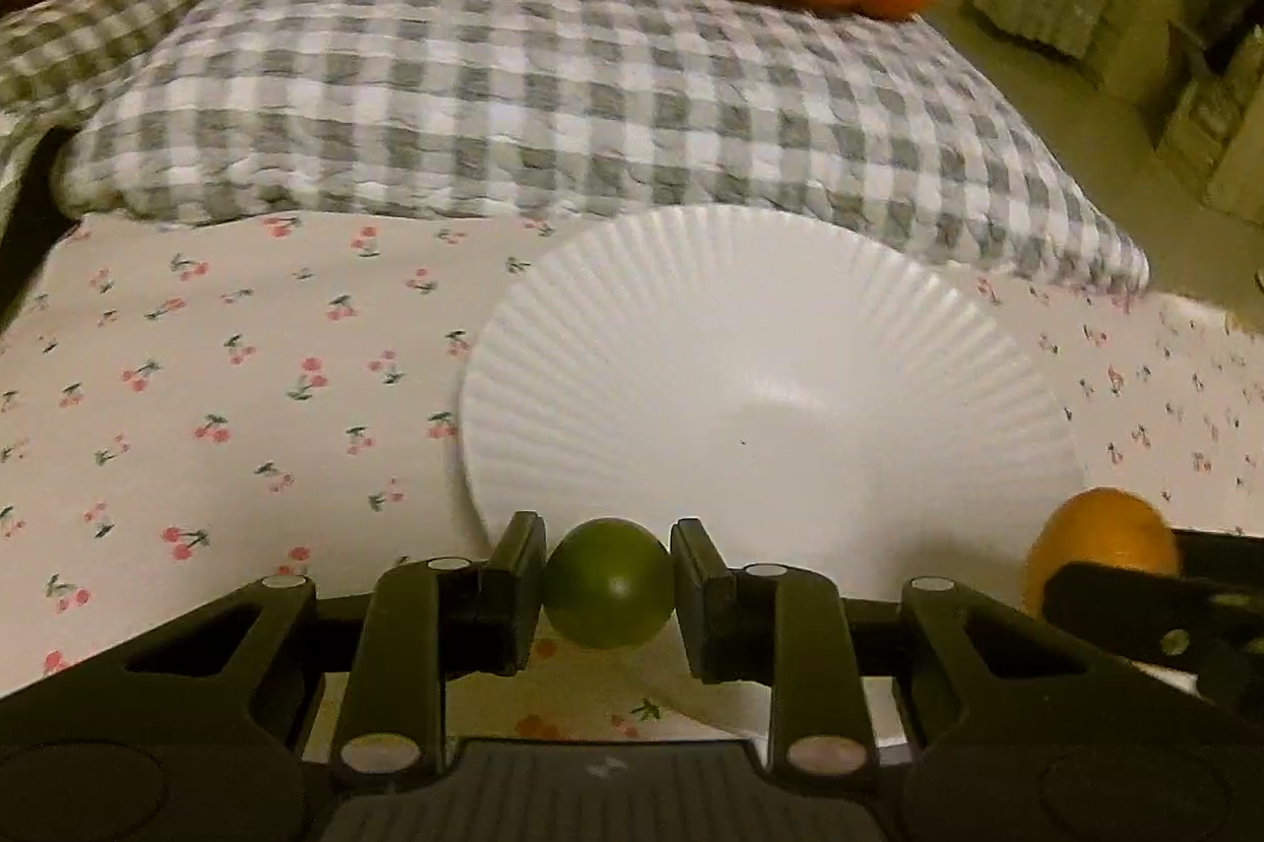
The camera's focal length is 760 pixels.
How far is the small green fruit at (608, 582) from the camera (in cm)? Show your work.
Physical size ≈ 2.5 cm
Endpoints: (608, 518), (608, 650)
Size in the image = 650 − 518 = 132 px
Distance from the camera = focal length × physical size ÷ size in the image = 760 × 2.5 ÷ 132 = 14.4 cm
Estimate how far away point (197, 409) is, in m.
0.247
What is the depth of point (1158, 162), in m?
1.548
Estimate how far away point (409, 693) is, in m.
0.070
